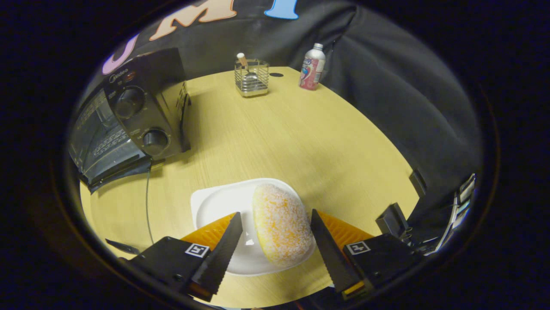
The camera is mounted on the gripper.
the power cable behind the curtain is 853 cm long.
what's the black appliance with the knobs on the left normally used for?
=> toasting or heating food
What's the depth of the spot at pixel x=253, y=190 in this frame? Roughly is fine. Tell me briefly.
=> The spot at pixel x=253, y=190 sits 19 centimetres from the camera.
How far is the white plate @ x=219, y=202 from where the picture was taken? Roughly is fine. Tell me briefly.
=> The z-distance from the camera to the white plate @ x=219, y=202 is 17 centimetres.
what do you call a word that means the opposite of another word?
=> an antonym
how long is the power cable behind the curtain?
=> 853 cm
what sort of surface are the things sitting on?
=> a light wood-look table
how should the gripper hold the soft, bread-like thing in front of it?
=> gently, without squashing it
